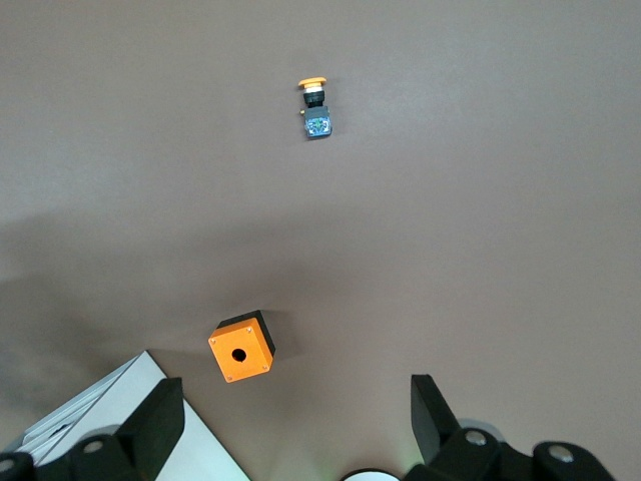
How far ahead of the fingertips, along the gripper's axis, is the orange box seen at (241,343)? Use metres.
0.394
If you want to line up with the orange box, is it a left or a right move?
left
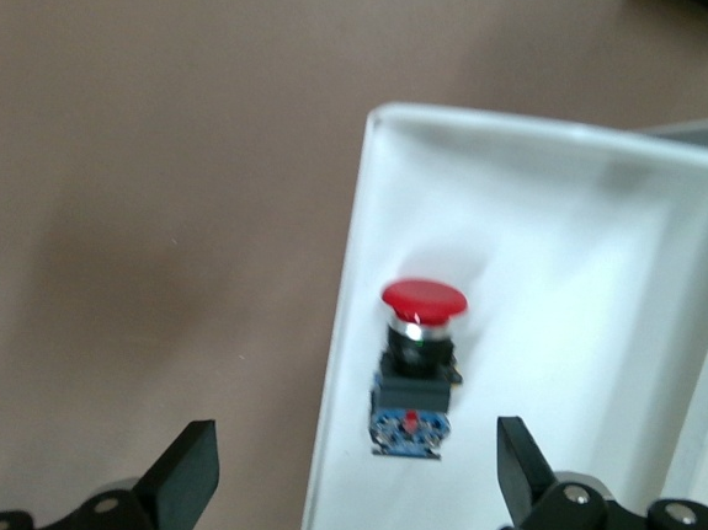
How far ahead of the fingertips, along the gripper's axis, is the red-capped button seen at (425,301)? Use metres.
0.042
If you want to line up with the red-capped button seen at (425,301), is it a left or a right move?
right
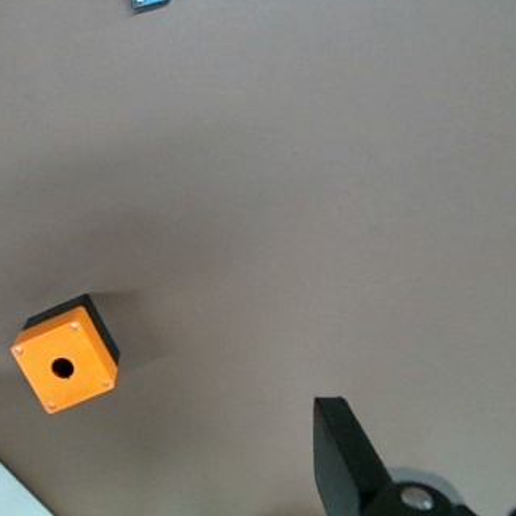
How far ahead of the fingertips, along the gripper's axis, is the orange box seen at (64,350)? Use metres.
0.392
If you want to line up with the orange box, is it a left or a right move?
left
